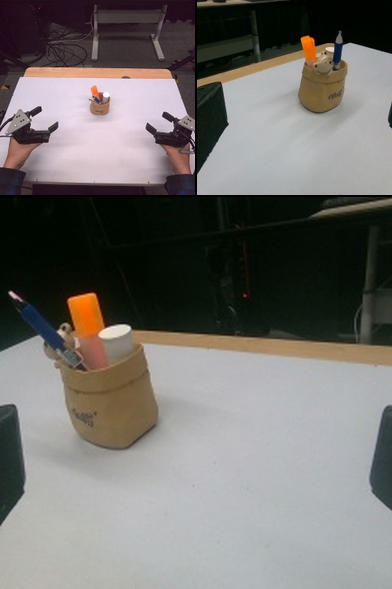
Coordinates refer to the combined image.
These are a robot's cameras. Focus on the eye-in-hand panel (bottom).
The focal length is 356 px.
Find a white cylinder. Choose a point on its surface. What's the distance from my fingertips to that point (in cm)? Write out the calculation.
Where the fingertips would meet: pixel (184, 413), depth: about 11.2 cm
White cylinder: pixel (115, 343), depth: about 28.0 cm
Ahead = object depth - fingertip depth = 28.0 - 11.2 = 16.8 cm
Right of the fingertips: about -4.2 cm
Down from the fingertips: about -4.6 cm
Distance = sqrt(ahead^2 + right^2 + down^2) = sqrt(16.8^2 + (-4.2)^2 + (-4.6)^2) = 17.9 cm
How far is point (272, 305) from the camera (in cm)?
201.6
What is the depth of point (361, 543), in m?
0.19
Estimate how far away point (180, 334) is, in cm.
61.8
